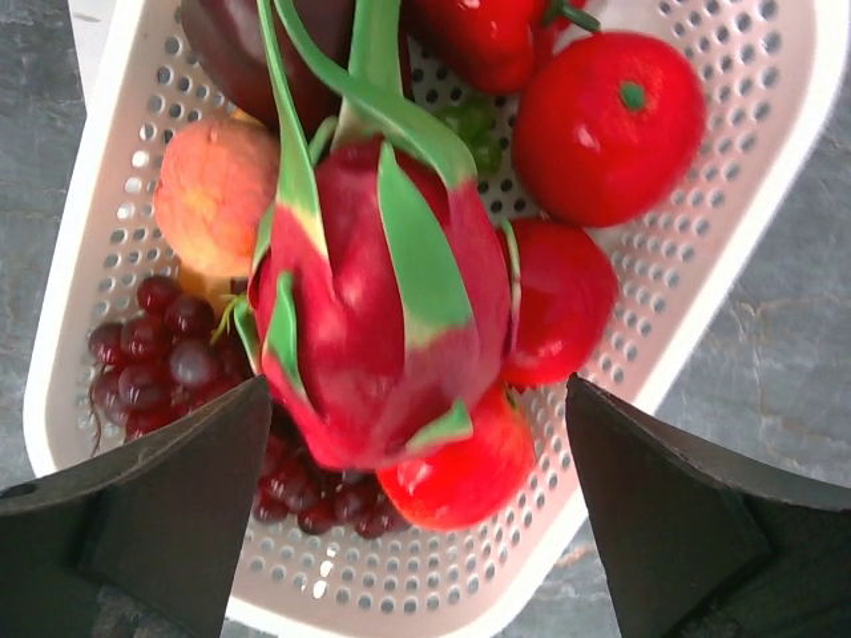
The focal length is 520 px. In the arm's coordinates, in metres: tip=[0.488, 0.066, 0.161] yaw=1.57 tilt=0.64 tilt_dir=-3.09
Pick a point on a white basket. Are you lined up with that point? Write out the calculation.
White basket: pixel (766, 56)
Where the gripper would land if lowered straight down: (417, 386)
Error right in the picture ≈ 0.126 m
Error up in the picture ≈ 0.105 m
Picture right, in the arm's axes = (cos(yaw), sin(yaw)) = (cos(1.57), sin(1.57)) = (0.001, 1.000)
Picture up, in the arm's axes = (-sin(yaw), cos(yaw)) = (-1.000, 0.001)
Move = error right × picture right + error up × picture up = 0.126 × (0.001, 1.000) + 0.105 × (-1.000, 0.001) = (-0.105, 0.126) m
New position = tip + move = (0.488, 0.066) + (-0.105, 0.126) = (0.383, 0.192) m
Distance to move = √((-0.105)² + 0.126²) = 0.164 m
Lined up (within 0.02 m)? 0.164 ≥ 0.02, so no
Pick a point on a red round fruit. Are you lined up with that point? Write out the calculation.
Red round fruit: pixel (609, 125)
Where the gripper would land if lowered straight down: (417, 386)
Error right in the picture ≈ 0.070 m
Error up in the picture ≈ 0.081 m
Picture right, in the arm's axes = (cos(yaw), sin(yaw)) = (cos(1.57), sin(1.57)) = (0.001, 1.000)
Picture up, in the arm's axes = (-sin(yaw), cos(yaw)) = (-1.000, 0.001)
Move = error right × picture right + error up × picture up = 0.070 × (0.001, 1.000) + 0.081 × (-1.000, 0.001) = (-0.081, 0.070) m
New position = tip + move = (0.488, 0.066) + (-0.081, 0.070) = (0.407, 0.136) m
Distance to move = √((-0.081)² + 0.070²) = 0.107 m
Lined up (within 0.02 m)? 0.107 ≥ 0.02, so no
